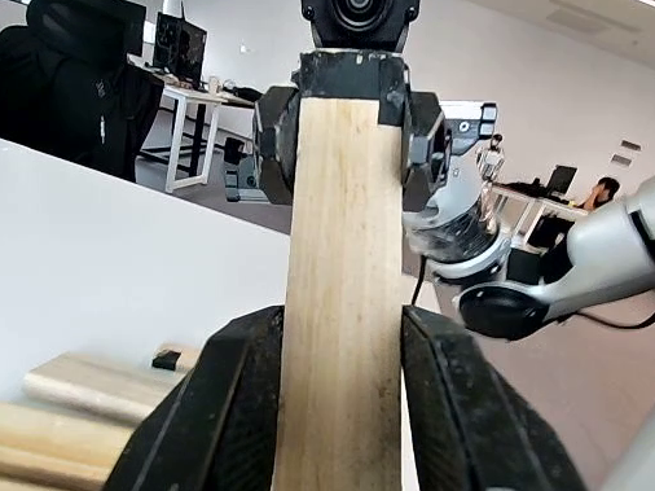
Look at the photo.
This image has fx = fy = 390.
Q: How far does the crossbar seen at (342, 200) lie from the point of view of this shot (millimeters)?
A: about 106 mm
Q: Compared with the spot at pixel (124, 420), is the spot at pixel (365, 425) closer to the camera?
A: yes
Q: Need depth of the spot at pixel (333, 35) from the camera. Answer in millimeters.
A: about 168 mm
